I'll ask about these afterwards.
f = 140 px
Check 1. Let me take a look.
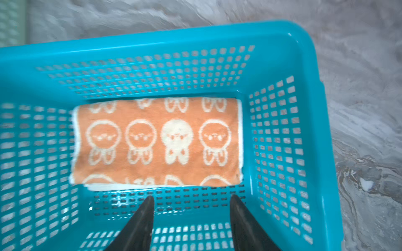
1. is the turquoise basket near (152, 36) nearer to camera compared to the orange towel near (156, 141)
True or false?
True.
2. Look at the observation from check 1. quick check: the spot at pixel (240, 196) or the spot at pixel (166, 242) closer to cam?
spot at pixel (166, 242)
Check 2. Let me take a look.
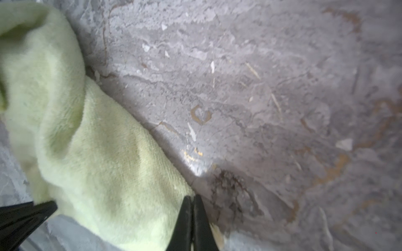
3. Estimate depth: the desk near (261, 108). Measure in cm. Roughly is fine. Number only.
8
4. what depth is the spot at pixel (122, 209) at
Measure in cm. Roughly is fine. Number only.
11
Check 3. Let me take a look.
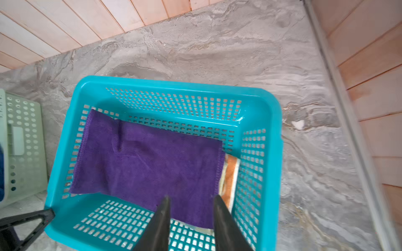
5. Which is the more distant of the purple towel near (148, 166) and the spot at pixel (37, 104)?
spot at pixel (37, 104)
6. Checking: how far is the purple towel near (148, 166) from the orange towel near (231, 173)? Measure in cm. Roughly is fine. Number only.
15
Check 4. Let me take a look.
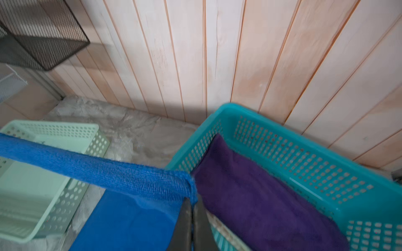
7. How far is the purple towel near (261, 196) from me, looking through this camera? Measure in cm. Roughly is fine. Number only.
28
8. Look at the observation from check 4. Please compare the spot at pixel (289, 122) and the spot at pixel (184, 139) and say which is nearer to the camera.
spot at pixel (289, 122)
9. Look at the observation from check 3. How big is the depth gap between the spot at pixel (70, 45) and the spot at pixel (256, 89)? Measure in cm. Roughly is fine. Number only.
23
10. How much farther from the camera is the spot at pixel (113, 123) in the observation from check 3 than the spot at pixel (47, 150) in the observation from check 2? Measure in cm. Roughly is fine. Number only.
18
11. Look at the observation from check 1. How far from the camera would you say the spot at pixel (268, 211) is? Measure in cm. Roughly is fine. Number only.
20
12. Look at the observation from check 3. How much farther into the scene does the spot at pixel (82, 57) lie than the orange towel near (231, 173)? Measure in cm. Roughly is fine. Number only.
17
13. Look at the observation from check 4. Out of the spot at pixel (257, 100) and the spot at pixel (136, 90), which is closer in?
spot at pixel (257, 100)
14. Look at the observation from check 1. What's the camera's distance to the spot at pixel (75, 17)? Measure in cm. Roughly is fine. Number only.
26
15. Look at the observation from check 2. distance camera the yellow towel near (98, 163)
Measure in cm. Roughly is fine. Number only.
10
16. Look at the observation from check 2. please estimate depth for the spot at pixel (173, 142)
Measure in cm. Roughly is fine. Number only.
11
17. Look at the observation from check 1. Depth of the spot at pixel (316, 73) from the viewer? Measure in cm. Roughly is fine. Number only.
14
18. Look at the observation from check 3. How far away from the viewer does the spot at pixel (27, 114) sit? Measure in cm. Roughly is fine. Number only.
38
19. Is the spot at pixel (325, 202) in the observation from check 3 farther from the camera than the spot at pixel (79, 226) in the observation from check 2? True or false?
True.
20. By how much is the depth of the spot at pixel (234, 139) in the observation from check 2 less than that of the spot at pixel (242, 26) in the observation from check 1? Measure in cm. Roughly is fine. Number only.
5
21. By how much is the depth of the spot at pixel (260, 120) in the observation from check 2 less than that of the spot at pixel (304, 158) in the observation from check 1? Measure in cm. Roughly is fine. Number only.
6
